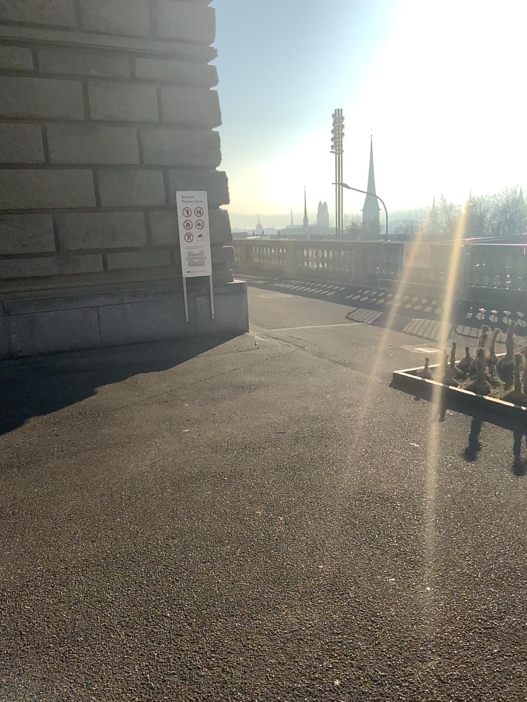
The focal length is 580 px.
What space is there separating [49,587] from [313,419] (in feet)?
8.09

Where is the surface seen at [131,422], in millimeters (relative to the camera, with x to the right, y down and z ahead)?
(-1022, 619, 4566)

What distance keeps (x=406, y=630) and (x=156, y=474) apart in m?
1.90

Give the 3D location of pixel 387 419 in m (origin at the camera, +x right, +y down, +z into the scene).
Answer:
(0.96, 0.59, 4.50)

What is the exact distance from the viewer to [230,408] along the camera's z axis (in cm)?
481

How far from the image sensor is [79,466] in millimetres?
3766

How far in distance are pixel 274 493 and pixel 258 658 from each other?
1318 millimetres

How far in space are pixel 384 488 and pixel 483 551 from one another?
76 centimetres

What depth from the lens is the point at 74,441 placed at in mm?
4207

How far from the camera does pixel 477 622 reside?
2.22 metres

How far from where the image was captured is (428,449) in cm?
321

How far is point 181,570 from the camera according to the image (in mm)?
2604

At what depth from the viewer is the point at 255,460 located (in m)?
3.82

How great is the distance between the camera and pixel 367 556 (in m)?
2.67

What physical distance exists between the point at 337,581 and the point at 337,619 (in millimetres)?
253

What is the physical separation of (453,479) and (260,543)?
1309 mm

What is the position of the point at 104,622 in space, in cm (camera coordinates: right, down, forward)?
(-62, 109, 228)

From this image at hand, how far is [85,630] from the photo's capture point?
224 centimetres
